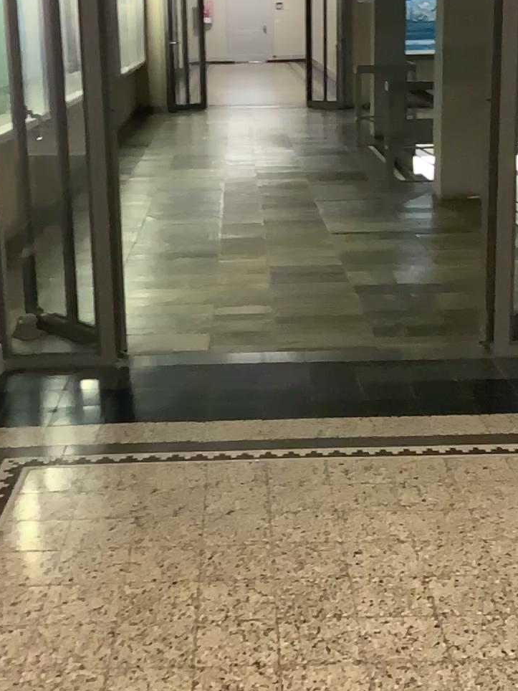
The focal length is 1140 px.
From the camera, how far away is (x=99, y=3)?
4.70m

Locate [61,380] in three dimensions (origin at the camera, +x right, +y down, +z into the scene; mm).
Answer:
(-787, 138, 4592)

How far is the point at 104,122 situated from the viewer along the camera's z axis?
189 inches

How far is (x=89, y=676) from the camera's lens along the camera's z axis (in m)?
2.69

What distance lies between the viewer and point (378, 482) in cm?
374

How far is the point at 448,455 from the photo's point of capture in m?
3.94

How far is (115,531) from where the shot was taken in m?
3.42

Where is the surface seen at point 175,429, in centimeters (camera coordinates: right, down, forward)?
(-31, 30, 424)

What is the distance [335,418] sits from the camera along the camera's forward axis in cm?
431

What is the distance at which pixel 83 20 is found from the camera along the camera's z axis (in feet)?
15.4

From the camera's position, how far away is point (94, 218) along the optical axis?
486cm
